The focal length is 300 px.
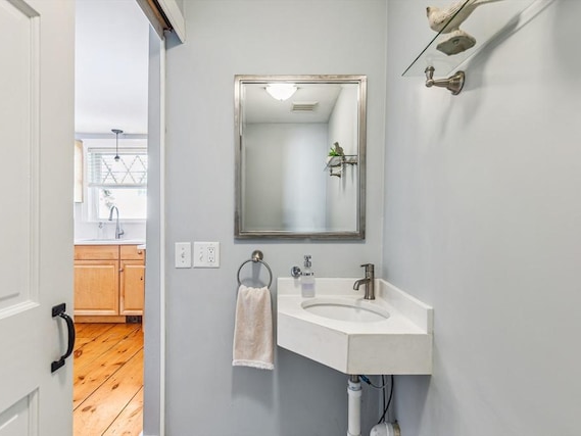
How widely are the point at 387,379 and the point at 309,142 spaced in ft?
4.25

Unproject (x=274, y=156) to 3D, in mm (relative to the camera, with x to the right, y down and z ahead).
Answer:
(-89, -326, 1618)

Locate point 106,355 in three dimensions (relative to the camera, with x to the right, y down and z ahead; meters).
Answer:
(-1.64, 1.23, 2.65)

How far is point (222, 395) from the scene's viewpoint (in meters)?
1.58

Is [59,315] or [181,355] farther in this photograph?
[181,355]

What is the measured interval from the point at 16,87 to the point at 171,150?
36.7 inches

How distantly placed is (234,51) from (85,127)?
3006 millimetres

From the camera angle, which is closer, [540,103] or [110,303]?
[540,103]

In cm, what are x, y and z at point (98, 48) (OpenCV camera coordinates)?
(-133, -117, 205)

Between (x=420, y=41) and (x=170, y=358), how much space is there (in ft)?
6.15

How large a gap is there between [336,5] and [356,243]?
1249 millimetres

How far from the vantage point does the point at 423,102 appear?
1.22m

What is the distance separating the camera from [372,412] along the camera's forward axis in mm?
1612

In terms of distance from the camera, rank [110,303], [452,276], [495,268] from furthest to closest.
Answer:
[110,303], [452,276], [495,268]

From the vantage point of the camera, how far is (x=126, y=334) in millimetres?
3128

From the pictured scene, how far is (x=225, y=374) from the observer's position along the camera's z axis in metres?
1.58

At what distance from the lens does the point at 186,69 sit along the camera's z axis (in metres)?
1.56

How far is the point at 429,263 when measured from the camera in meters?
1.16

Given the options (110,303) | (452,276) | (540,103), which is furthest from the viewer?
(110,303)

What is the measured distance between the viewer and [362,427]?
5.31ft

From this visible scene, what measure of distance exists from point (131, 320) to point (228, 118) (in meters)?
2.92

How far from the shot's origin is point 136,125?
359 centimetres

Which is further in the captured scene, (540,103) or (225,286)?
(225,286)
